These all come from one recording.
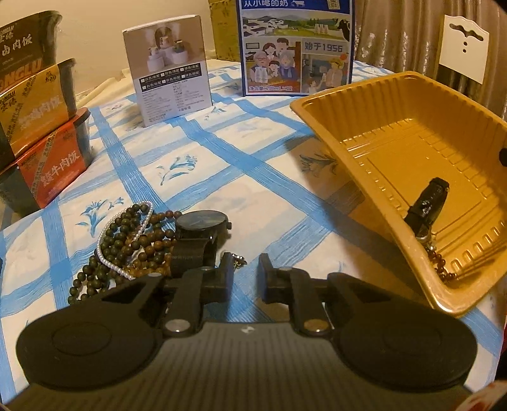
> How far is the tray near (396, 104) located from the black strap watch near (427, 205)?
19.6 cm
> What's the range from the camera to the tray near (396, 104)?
26.5 cm
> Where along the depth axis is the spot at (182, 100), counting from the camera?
38.7 cm
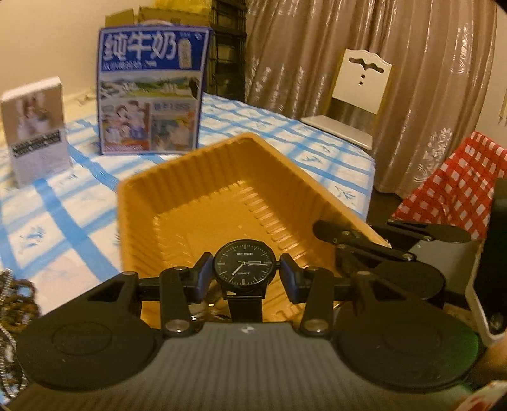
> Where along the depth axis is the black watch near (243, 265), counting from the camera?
13.6 cm
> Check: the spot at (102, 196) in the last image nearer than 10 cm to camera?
No
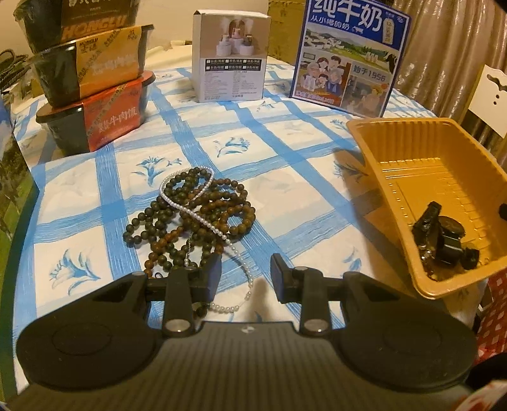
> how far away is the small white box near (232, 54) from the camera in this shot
37.9 cm
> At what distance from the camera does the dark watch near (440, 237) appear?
19.2 cm
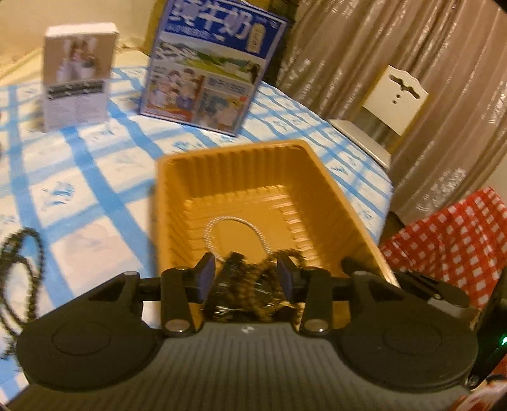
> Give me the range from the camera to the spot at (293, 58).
163.9 cm
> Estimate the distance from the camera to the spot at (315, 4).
130.2 cm
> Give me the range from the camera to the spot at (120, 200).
28.6 cm
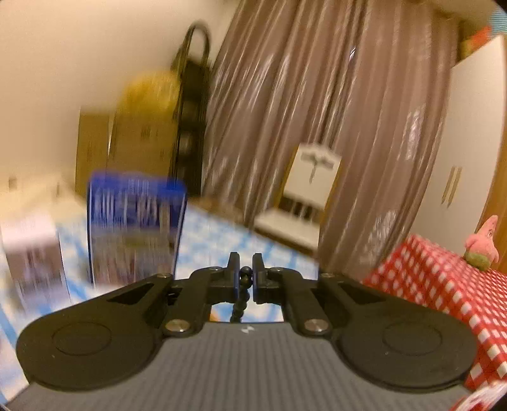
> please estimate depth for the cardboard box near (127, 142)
82.2 cm
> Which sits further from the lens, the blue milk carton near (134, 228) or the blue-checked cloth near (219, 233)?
The blue-checked cloth
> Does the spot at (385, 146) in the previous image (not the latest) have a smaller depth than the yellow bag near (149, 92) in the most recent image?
No
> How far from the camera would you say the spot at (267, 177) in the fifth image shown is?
186.8 cm
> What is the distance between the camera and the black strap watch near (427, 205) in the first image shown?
14.6 cm
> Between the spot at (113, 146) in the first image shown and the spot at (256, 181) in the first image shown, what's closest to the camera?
The spot at (256, 181) in the first image shown
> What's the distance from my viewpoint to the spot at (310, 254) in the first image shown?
17.4 cm
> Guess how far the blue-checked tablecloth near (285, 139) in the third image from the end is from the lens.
35.3 cm
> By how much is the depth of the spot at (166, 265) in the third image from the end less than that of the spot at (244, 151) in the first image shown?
11.1 cm
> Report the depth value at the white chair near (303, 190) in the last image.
168.2 cm
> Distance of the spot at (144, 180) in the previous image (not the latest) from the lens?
32.6 cm
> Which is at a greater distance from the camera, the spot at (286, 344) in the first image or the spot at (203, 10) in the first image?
The spot at (203, 10) in the first image
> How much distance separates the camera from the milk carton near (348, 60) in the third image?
40.6 cm
